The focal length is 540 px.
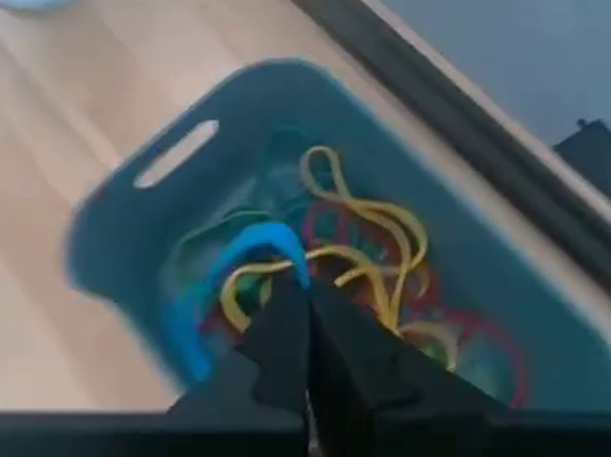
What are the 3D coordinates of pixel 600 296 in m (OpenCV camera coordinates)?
(0.144, 0.034, 0.280)

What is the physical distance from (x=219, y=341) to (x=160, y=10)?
21.9 cm

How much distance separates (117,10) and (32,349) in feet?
0.735

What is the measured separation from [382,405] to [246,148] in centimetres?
23.3

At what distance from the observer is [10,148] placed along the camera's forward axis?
1.053 feet

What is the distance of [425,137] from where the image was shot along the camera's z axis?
308 mm

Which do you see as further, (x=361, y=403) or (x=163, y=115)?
(x=163, y=115)

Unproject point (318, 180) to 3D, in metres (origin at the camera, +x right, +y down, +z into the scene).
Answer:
(0.006, -0.027, 0.295)

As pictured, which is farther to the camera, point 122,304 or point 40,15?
point 40,15

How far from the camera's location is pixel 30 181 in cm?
31.4

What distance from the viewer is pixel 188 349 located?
0.261 metres

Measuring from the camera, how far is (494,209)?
11.59 inches

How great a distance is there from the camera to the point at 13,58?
33.9 cm

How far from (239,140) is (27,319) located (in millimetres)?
160

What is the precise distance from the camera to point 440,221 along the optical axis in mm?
254

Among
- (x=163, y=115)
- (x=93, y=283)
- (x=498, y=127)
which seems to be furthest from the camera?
(x=163, y=115)

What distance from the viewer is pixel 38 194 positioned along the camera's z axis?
312mm
